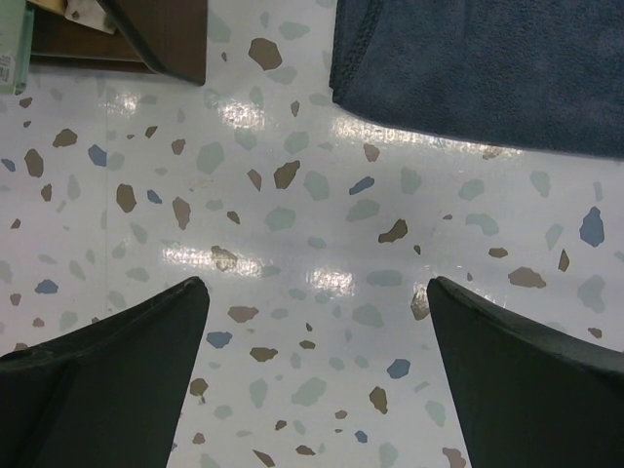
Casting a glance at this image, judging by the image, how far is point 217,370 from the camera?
267 mm

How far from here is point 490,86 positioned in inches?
7.72

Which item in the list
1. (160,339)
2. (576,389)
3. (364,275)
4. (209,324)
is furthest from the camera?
(209,324)

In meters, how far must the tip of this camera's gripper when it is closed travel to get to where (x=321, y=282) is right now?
0.094

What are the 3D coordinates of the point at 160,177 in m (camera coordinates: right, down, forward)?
(-0.103, -0.040, 0.248)

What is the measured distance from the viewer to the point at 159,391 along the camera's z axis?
10.7 centimetres

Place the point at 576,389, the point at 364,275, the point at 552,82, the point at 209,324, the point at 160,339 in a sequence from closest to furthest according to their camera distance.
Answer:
the point at 576,389 < the point at 160,339 < the point at 552,82 < the point at 364,275 < the point at 209,324

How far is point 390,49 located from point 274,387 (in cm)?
22.2

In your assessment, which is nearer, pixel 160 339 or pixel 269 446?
pixel 160 339

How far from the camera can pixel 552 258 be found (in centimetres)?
21.8

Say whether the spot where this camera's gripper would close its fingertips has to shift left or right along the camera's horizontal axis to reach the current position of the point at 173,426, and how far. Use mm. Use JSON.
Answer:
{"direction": "left", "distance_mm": 43}

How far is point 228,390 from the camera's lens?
26.8 centimetres

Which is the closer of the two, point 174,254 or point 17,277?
point 174,254

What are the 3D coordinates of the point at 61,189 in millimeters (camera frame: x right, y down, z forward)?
(-177, -35, 261)

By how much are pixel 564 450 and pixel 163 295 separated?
0.357ft

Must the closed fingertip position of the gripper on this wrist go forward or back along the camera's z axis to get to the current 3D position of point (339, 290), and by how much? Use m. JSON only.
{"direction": "forward", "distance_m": 0.093}

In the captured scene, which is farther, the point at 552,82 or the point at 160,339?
the point at 552,82

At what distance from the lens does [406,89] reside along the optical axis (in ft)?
0.662

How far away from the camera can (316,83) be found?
22.2 centimetres

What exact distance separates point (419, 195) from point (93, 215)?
217 mm

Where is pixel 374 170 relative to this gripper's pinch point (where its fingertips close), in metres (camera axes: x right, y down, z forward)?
(0.034, -0.059, 0.076)

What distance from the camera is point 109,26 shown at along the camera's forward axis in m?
0.180

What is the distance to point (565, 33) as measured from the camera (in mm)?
187

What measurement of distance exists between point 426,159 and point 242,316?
153 mm

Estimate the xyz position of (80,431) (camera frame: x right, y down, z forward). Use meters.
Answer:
(-0.046, 0.037, 0.072)

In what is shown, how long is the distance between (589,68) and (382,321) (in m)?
0.174

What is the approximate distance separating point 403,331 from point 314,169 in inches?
4.52
